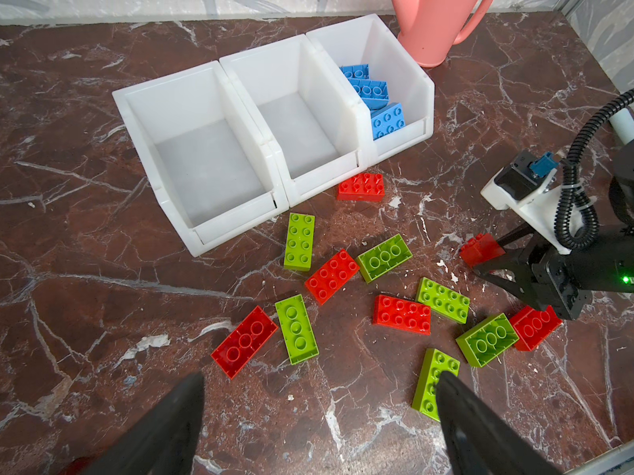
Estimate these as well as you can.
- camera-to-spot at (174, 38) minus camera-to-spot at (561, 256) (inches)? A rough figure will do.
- 7 inches.
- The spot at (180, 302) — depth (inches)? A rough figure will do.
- 12 inches.
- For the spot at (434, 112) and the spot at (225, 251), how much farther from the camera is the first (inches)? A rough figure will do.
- 5 inches.
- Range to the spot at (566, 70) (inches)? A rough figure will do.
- 21 inches.
